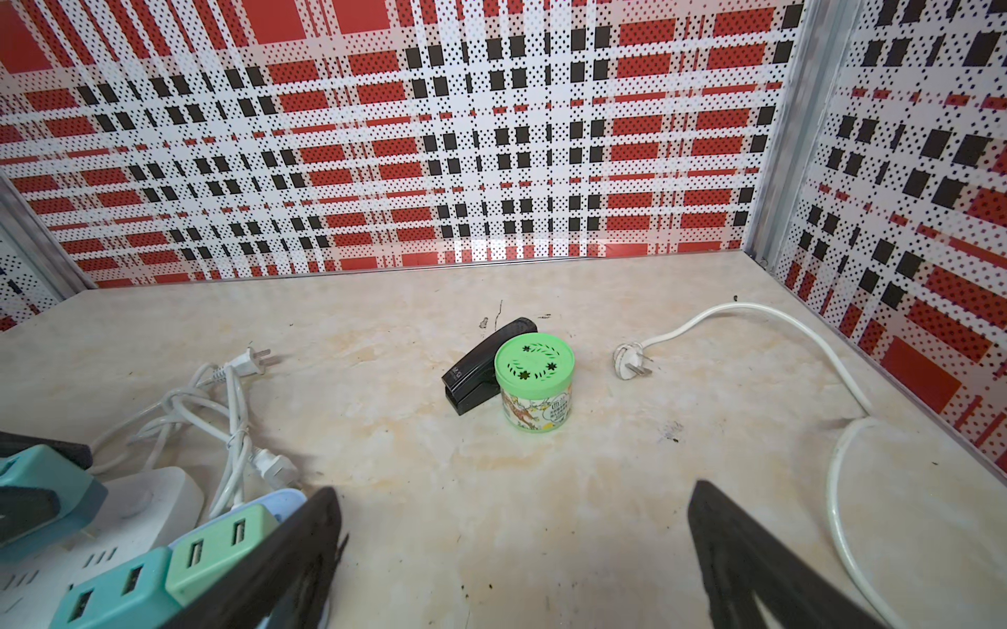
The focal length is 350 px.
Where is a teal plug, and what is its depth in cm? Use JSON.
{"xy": [124, 599], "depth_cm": 15.7}
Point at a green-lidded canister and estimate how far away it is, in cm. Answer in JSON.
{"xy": [533, 363], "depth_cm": 29.5}
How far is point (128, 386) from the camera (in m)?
0.399
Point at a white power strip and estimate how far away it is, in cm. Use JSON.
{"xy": [152, 507], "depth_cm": 24.6}
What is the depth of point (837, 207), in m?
0.437
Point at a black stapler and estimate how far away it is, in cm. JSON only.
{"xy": [470, 378], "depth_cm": 31.3}
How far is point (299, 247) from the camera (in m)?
0.635
